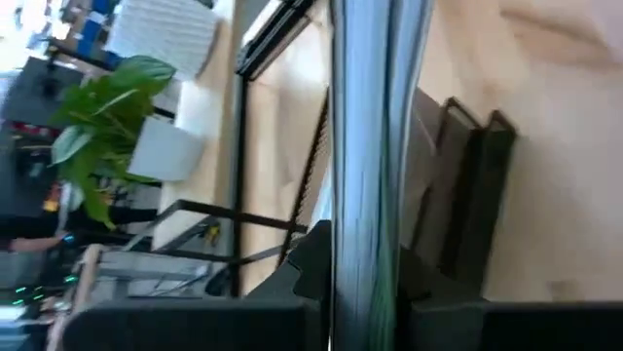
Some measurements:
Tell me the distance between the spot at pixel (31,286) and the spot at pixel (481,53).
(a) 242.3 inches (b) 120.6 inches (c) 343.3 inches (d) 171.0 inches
(b) 120.6 inches

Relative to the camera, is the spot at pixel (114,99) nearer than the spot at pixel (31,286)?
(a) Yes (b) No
(a) Yes

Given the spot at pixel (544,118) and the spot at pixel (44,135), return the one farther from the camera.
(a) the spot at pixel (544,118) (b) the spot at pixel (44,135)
(b) the spot at pixel (44,135)

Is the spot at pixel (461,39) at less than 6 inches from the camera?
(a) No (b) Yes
(a) No

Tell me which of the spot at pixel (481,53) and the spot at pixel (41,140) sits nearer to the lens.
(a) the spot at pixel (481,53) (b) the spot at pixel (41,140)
(a) the spot at pixel (481,53)

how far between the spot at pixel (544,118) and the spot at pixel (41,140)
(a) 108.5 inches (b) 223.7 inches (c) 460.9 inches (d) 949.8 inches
(a) 108.5 inches

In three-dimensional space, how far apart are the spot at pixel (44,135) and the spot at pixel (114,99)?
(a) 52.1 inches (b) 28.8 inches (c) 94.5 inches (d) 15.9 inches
(c) 94.5 inches

